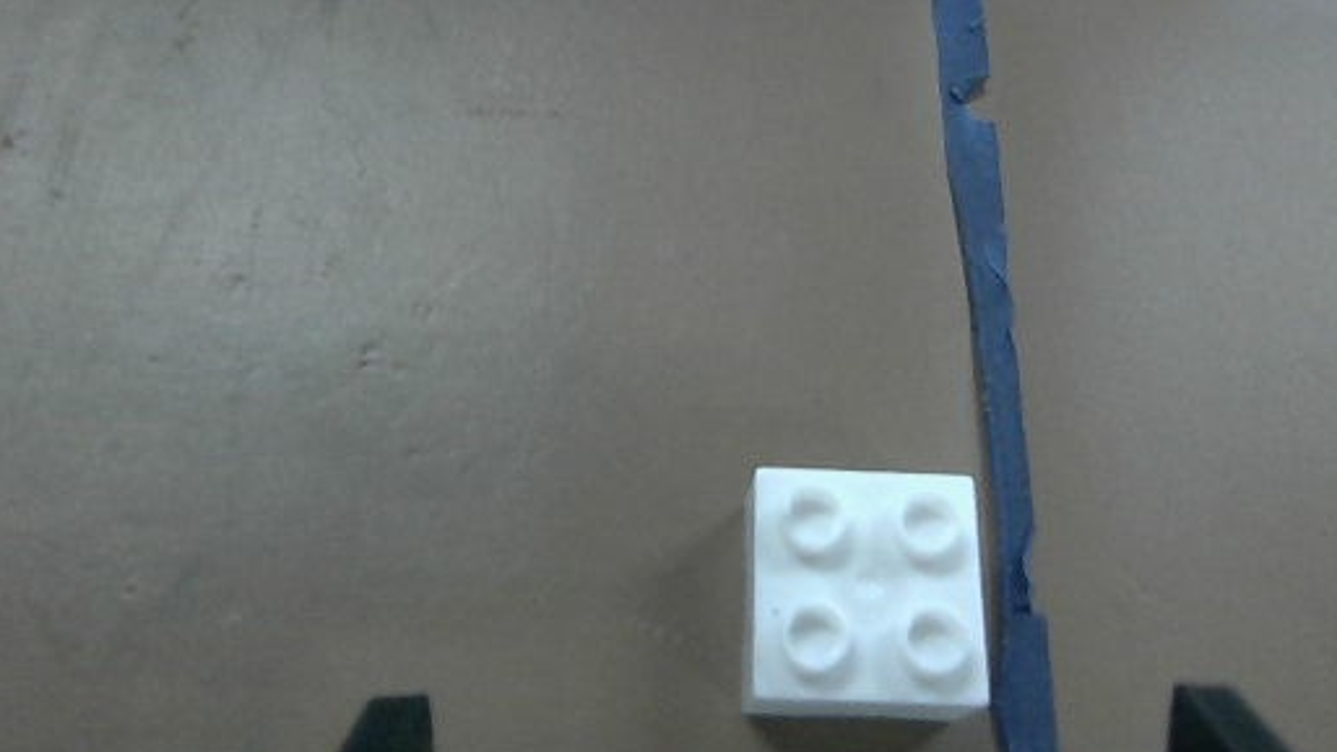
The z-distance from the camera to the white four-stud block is 7 inches.
